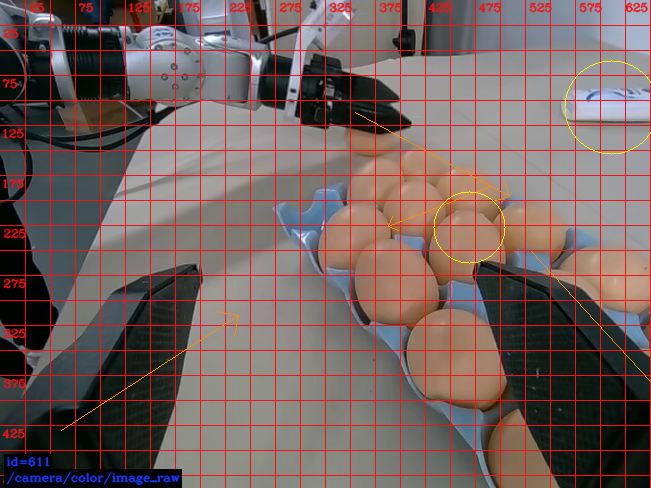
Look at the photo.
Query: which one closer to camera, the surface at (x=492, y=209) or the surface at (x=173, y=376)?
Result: the surface at (x=173, y=376)
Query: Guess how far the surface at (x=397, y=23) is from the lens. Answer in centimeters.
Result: 97.8 centimetres
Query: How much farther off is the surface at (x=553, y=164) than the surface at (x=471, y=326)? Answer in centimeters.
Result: 22.4 centimetres
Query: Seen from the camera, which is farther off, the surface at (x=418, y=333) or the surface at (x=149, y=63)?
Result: the surface at (x=149, y=63)
